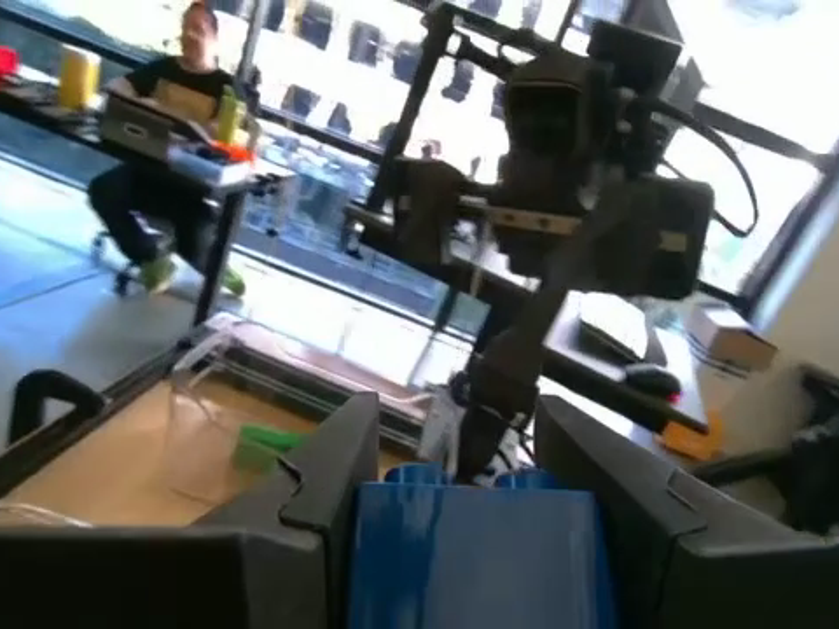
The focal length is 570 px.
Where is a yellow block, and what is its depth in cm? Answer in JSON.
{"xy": [79, 70], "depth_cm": 195.7}
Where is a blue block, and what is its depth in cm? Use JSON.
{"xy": [476, 558], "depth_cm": 6.8}
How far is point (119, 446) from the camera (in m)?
0.519
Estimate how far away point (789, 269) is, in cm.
308.1
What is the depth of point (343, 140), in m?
3.243
